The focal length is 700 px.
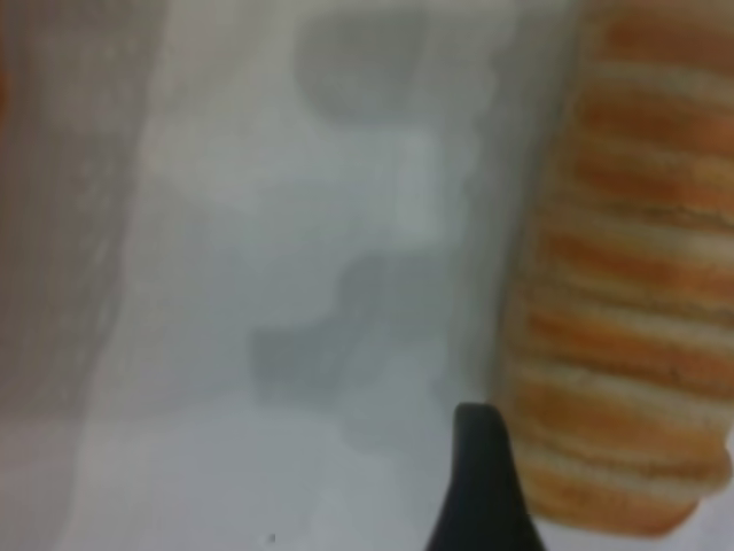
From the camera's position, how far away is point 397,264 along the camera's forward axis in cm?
18.9

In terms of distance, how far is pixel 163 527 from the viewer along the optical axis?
0.197m

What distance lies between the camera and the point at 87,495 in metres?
0.193

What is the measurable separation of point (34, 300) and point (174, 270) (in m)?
0.036

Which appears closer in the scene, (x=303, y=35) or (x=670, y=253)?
(x=670, y=253)

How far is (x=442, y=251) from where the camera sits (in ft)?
0.621

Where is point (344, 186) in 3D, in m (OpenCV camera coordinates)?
(-0.004, -0.025, 0.183)

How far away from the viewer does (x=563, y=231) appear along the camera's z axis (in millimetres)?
159

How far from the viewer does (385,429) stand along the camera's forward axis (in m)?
0.197

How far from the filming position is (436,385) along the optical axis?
0.196 m

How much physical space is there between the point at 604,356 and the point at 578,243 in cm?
2.6

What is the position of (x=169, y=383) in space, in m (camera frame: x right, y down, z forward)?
(-0.052, 0.028, 0.189)

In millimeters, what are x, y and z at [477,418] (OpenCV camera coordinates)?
(19, 23, 116)

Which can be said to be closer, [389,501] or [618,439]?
[618,439]

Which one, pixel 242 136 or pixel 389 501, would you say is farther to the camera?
pixel 389 501

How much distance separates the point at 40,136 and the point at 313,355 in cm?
8.9

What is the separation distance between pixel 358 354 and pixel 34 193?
0.093 meters

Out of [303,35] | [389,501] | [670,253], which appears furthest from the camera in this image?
[389,501]

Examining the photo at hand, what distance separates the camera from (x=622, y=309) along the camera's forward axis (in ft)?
0.512

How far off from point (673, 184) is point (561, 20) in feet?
0.185

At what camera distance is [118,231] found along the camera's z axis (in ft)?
0.591

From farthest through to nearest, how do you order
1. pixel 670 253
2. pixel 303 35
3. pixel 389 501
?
pixel 389 501 → pixel 303 35 → pixel 670 253

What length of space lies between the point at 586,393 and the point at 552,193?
4.6cm
